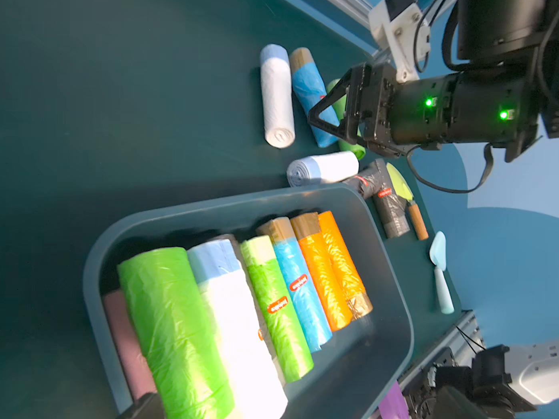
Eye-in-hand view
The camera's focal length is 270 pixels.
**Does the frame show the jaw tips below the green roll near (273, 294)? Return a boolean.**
true

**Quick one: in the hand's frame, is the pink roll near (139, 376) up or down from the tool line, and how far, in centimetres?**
8.0cm down

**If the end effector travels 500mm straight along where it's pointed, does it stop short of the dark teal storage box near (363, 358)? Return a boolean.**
false

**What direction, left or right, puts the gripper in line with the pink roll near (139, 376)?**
left

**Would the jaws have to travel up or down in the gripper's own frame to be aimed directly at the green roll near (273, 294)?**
down

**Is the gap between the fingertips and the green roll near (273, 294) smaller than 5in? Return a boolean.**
false

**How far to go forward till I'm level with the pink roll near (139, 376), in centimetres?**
7.0cm

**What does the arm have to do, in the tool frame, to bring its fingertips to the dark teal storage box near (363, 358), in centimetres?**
9.6cm right, 22.3cm down and 21.1cm forward

